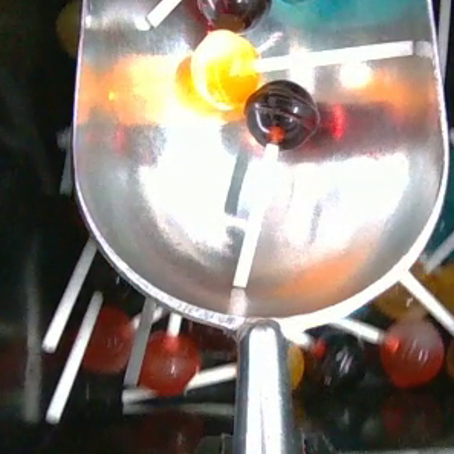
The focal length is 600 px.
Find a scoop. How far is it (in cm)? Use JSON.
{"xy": [168, 187], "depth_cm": 9.9}
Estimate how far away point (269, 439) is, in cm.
7.4
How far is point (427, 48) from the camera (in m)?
0.096
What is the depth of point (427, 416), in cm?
11.7
